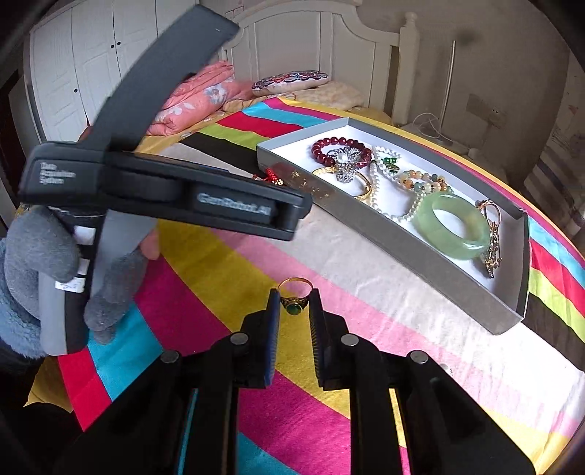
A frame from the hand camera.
Prompt: I need to know: is the tray at column 421, row 256 over 3 in from the camera? Yes or no?
Response: yes

Prompt: The bedspread at column 227, row 278 to the tray at column 421, row 256, how far? Answer in inches.
Response: 5.4 in

Prompt: depth of the bedspread at column 227, row 278
Answer in inches.
Response: 6.1 in

Prompt: camera to pixel column 425, row 166 longer than camera to pixel column 351, row 75? Yes or no?
Response: no

Prompt: What's the as-the-crow-flies distance from pixel column 350, row 279 to pixel column 454, row 348? Answer in inches.
Response: 3.6 in

Prompt: Depth order question: does pixel column 294, row 370 come after pixel column 350, row 279 going away from the camera? Yes or no?
Response: no

Prompt: Pixel column 233, row 109 is how far from the camera? Answer in inches.
Response: 36.9 in

